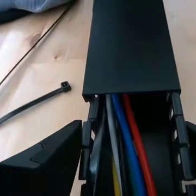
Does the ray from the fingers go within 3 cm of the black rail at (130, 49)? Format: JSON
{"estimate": false}
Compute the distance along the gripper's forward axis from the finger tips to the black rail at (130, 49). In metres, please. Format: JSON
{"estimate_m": 0.015}
